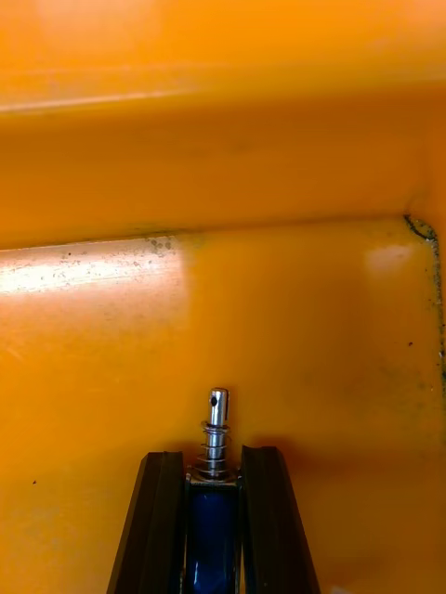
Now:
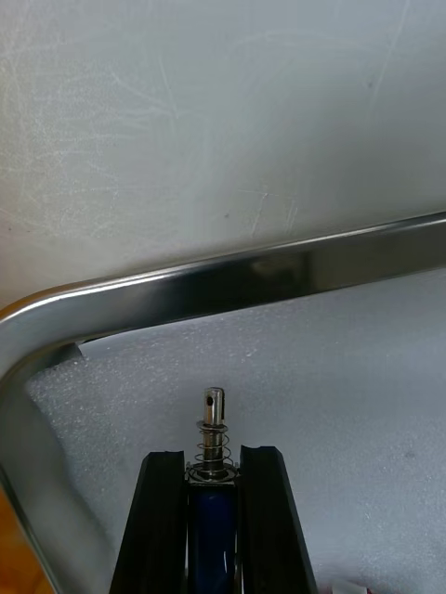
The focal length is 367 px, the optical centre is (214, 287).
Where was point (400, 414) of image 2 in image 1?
out of view
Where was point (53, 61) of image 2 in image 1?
out of view
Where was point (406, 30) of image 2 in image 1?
out of view
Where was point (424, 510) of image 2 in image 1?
out of view
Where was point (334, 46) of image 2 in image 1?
out of view
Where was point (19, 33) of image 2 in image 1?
out of view
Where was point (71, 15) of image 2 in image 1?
out of view
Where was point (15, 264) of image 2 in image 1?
out of view
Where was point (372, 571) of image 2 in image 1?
out of view
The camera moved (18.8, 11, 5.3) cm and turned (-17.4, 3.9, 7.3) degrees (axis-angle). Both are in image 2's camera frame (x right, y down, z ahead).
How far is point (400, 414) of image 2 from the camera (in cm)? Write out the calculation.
Match in image 1: out of view, so can't triangulate
Depth by eye ≈ 12.0 cm
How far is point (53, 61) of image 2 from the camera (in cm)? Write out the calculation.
Match in image 1: out of view, so can't triangulate
Depth by eye ≈ 8.7 cm
